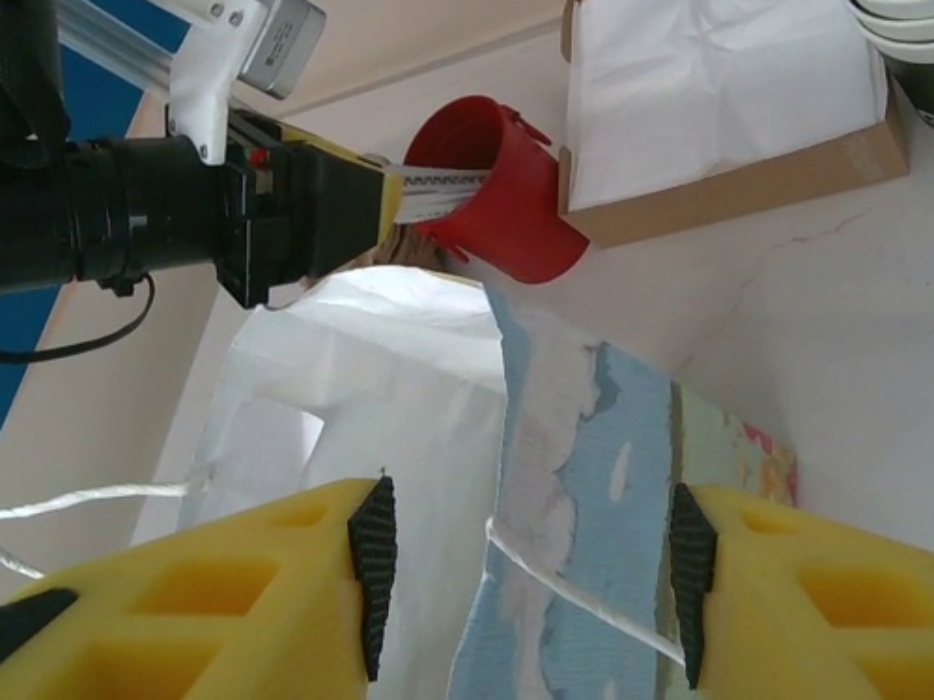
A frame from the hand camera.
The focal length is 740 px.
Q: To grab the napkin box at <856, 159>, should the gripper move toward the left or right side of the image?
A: right
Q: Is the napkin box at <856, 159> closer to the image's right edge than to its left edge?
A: yes
